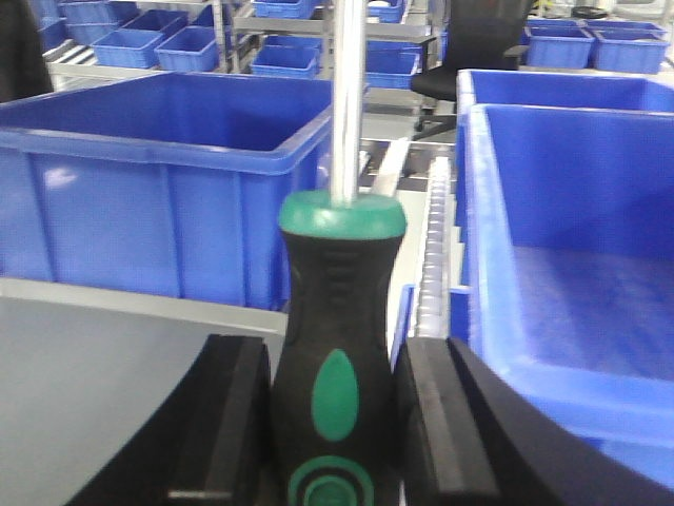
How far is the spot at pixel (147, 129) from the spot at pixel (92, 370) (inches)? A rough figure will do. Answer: Roughly 19 in in a straight line.
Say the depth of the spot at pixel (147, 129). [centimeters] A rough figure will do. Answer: Approximately 82 cm.
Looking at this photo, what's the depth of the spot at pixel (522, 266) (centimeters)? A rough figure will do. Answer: Approximately 60 cm.
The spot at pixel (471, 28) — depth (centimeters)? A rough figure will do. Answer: Its depth is about 277 cm.
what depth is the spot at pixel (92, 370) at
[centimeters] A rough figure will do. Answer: Close to 42 cm.
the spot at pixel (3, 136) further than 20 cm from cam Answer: yes
